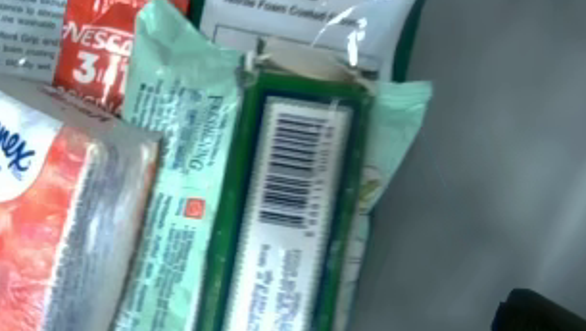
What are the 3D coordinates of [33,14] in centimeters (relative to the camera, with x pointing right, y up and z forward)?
(-7.5, 4.3, 16.8)

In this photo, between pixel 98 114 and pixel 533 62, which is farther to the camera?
pixel 533 62

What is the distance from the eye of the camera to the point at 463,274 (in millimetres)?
211

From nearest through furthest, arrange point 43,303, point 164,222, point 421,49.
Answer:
1. point 43,303
2. point 164,222
3. point 421,49

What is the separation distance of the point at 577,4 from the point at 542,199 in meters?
0.058

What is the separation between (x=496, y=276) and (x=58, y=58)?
14.9 cm

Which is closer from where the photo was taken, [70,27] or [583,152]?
[70,27]

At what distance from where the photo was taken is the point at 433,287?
21.1 centimetres

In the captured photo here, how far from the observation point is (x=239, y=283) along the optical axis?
13.9 cm

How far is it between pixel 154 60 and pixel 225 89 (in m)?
0.022

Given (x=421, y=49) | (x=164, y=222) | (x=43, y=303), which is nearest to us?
(x=43, y=303)

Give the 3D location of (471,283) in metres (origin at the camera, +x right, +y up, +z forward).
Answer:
(0.054, -0.036, 0.211)

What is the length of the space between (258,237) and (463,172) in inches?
3.56

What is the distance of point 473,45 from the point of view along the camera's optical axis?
0.196 meters

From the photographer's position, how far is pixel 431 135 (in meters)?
0.201

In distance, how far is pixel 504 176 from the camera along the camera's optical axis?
20.5 centimetres

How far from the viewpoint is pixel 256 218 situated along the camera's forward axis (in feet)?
0.446

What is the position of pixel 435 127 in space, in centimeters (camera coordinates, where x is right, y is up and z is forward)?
(4.2, 1.2, 20.1)

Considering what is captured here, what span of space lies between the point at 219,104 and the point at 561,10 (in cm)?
10.8

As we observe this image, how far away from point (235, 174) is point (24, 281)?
0.055 metres

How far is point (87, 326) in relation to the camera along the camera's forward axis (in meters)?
0.155

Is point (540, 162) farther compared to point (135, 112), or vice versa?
point (540, 162)

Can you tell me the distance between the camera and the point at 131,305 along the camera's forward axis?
0.536 ft
